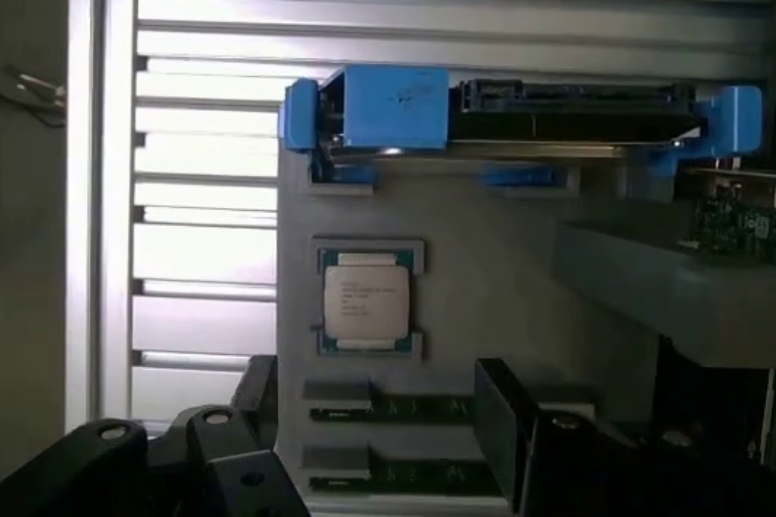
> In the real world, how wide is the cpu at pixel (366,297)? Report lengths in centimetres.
4 cm
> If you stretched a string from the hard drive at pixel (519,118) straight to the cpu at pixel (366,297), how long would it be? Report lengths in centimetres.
16 cm
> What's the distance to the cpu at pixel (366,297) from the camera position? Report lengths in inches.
11 in
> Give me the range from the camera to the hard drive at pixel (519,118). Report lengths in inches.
6 in
